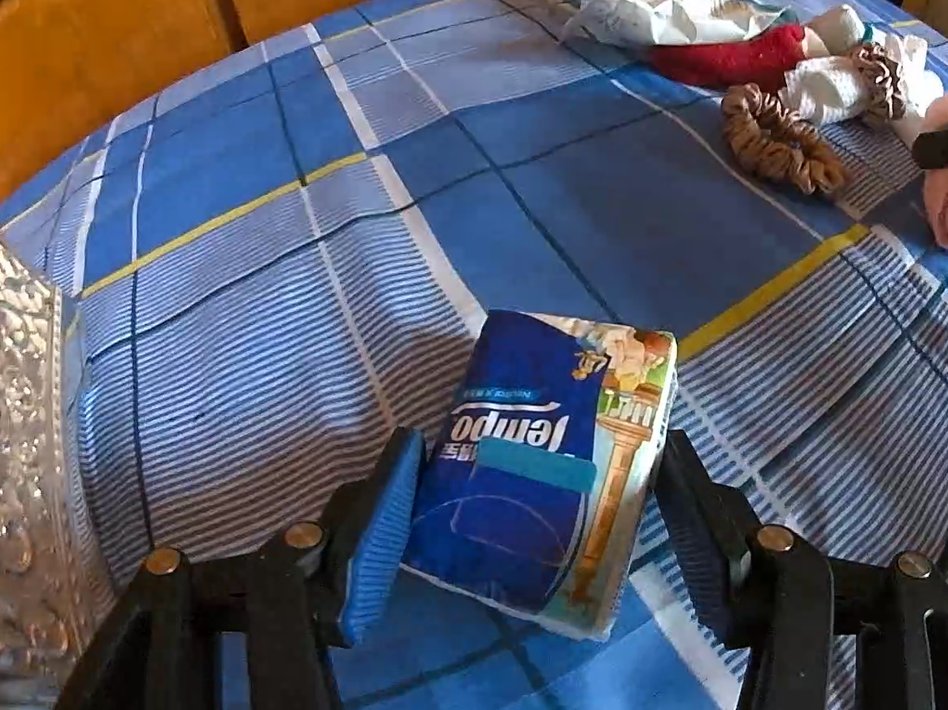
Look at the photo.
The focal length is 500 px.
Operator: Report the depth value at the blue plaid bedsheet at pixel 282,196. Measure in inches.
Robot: In camera coordinates, the blue plaid bedsheet at pixel 282,196 has a depth of 8.1in.
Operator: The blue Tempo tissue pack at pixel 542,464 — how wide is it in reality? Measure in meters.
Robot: To fit around the blue Tempo tissue pack at pixel 542,464, the fingers should spread 0.047m.
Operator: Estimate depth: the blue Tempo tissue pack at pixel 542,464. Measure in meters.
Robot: The distance between the lens and the blue Tempo tissue pack at pixel 542,464 is 0.098m.
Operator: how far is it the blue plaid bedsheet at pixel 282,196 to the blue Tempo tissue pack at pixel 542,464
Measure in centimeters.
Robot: The 3D distance between the blue plaid bedsheet at pixel 282,196 and the blue Tempo tissue pack at pixel 542,464 comes to 17.9cm.
